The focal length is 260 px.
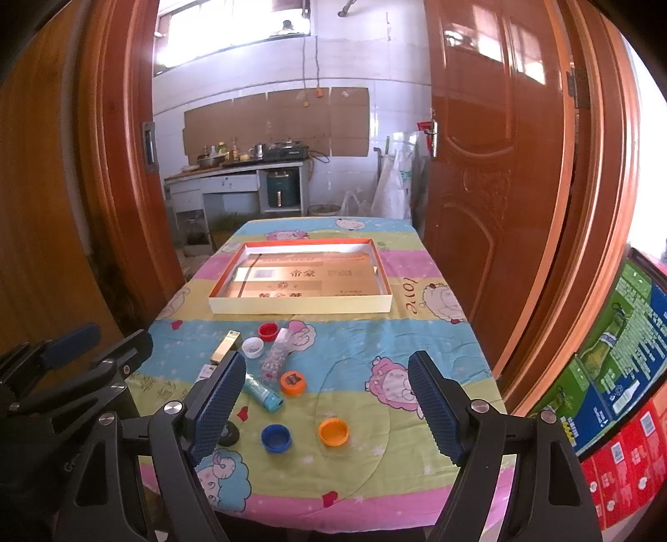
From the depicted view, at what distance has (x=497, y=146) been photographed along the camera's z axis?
0.534 m

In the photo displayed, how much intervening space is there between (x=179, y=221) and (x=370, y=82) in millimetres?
2074

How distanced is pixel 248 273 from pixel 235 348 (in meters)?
0.204

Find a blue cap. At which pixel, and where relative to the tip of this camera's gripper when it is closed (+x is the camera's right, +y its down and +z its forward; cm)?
[276, 438], offset (-5.5, 11.9, 9.7)

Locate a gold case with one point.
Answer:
(224, 346)

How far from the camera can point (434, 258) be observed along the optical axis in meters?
1.148

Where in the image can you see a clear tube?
(277, 355)

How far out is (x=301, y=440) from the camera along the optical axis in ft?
0.750

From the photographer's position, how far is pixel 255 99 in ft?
5.899

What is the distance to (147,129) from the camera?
312mm

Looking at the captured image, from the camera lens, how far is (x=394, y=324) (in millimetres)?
377

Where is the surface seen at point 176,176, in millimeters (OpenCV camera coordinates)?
(-1236, -891, 1694)

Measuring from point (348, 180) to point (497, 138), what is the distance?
171.9 cm

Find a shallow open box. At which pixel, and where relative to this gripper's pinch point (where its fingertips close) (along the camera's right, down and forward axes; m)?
(299,307), offset (-0.046, -0.003, 0.267)

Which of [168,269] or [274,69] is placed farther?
[274,69]

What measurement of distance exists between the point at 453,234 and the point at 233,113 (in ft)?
7.081

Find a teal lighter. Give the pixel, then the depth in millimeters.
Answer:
(262, 392), 268 millimeters

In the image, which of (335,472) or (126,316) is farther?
(126,316)

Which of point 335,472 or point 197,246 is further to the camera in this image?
point 197,246

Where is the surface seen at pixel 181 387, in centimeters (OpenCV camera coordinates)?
(-19.0, 13.2, 27.4)

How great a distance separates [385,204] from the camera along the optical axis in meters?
1.581

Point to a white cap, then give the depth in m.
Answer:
(253, 347), 0.331 m

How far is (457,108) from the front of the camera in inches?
27.64
